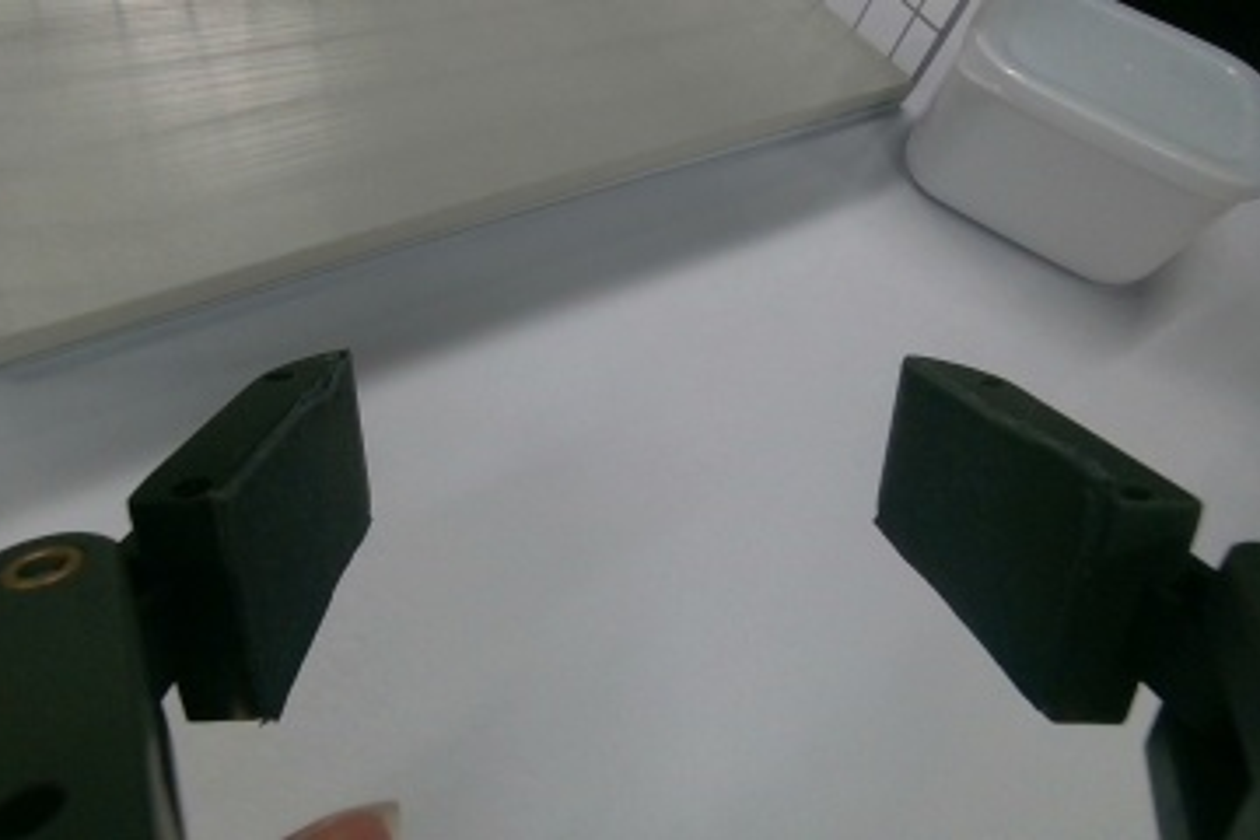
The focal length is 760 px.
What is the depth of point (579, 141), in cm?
28.7
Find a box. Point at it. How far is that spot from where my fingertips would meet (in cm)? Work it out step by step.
Where the fingertips would meet: at (607, 387), depth ≈ 10.8 cm
Box: at (1097, 134), depth ≈ 28.4 cm
Forward = object depth − fingertip depth = 28.4 − 10.8 = 17.6 cm
Right of the fingertips ≈ 19.2 cm
Down from the fingertips ≈ -10.3 cm
Distance = √(forward² + right² + down²) = √(17.6² + 19.2² + (-10.3)²) = 28.0 cm
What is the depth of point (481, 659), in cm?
19.0
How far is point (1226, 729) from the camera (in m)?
0.065
